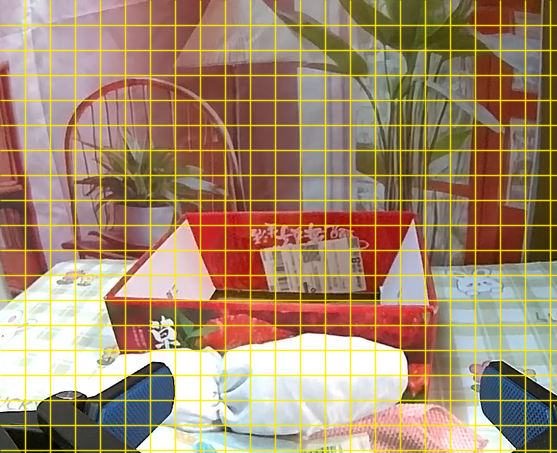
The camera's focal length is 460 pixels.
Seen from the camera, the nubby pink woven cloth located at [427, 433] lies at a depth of 35.2 cm.
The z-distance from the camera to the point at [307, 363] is 33.7 cm.
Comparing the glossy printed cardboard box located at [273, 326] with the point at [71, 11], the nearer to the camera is the glossy printed cardboard box located at [273, 326].
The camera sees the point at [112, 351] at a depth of 57.6 cm.
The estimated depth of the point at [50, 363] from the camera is 55.7 cm.
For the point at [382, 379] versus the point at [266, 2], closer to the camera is the point at [382, 379].
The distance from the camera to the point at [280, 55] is 76.2 cm.
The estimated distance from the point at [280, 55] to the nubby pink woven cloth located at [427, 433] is 62.9 cm.
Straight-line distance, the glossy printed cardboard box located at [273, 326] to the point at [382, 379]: 11.7 cm.
